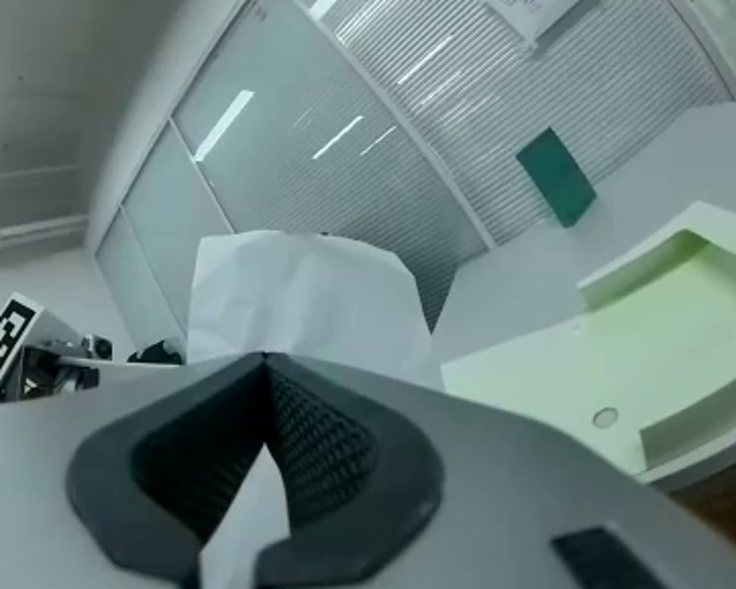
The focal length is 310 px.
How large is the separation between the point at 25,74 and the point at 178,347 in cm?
284.0

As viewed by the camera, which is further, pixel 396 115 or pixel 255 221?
pixel 255 221

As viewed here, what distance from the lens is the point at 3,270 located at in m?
1.868

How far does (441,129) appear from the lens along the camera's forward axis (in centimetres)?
110.2

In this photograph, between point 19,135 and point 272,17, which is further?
point 19,135

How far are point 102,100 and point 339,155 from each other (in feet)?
8.086

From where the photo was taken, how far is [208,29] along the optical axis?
1163mm

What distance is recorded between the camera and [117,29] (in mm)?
1325

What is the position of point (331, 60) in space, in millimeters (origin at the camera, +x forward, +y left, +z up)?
(1092, 106, 1006)

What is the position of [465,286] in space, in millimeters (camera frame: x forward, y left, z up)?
(1055, -320, 20)

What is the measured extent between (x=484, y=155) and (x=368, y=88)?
0.541m

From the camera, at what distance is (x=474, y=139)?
108.3 cm

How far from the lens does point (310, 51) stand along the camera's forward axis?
1.095 metres

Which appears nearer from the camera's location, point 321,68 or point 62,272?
point 321,68

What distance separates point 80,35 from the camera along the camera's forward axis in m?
1.162

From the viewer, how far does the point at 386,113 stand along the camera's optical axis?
113.3cm

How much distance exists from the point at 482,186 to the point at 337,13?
0.964 m
